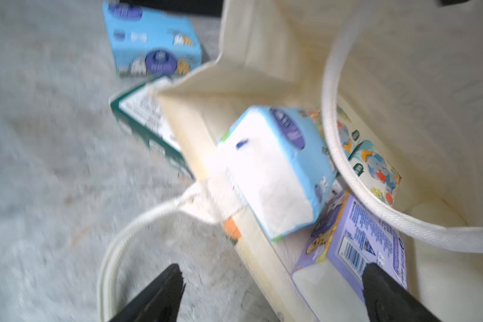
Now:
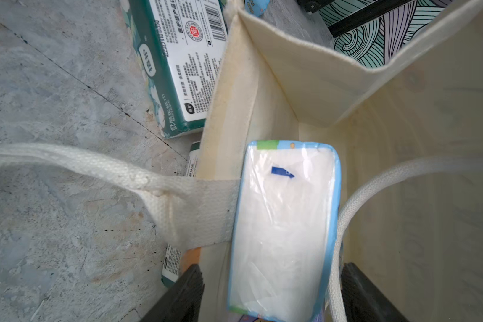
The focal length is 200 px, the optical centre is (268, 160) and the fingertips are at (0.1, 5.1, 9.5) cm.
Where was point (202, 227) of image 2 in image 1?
[222, 205]
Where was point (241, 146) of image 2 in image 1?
[212, 149]
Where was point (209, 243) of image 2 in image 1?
[234, 211]
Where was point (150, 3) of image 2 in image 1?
[136, 117]
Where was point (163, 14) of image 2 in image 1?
[145, 117]
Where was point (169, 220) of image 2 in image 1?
[200, 214]
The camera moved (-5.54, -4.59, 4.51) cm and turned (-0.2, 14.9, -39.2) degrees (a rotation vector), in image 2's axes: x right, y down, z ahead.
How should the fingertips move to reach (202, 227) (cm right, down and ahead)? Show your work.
In image 1: (222, 205)
Lens distortion: small
Corrected for the turn = (222, 205) rotated by (0.2, -14.9, 39.2) degrees = (145, 147)
Parallax in y = 147 - 227 = -80 px
Pixels from centre = 147 - 160 = -13 px
Depth = (focal length · move down - pixels from centre · move ahead) / parallax = (200 · (-4.59) - (-13) · 4.51) / (-80) = (-918 - (-58.63)) / (-80) = -859.37 / (-80) = 10.7 cm
Right of the camera ≈ -3.5 cm
Down from the camera ≈ 3.4 cm
From the fingertips = (right, down, depth) - fingertips = (-3.5, 3.4, 10.7) - (0.1, 5.1, 9.5) = (-3.6, -1.7, 1.2) cm
Between the fingers? no
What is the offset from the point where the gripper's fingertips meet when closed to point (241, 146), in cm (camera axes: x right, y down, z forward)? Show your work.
In image 1: (212, 149)
Lens distortion: small
Corrected for the turn = (212, 149) rotated by (0.2, -14.9, 39.2) degrees = (177, 92)
Parallax in x = 177 - 241 = -64 px
Pixels from centre = 177 - 268 = -91 px
Depth = (focal length · move right - pixels from centre · move ahead) / parallax = (200 · (-5.54) - (-91) · 4.51) / (-64) = (-1108 - (-410.41)) / (-64) = -697.59 / (-64) = 10.9 cm
Right of the camera = (x - centre x) · depth / focal length = (241 - 268) · 10.9 / 200 = -1.5 cm
Down from the camera = (y - centre y) · depth / focal length = (146 - 160) · 10.9 / 200 = -0.8 cm
From the fingertips = (right, down, depth) - fingertips = (-1.5, -0.8, 10.9) - (0.1, 5.1, 9.5) = (-1.6, -5.9, 1.4) cm
Between the fingers? no
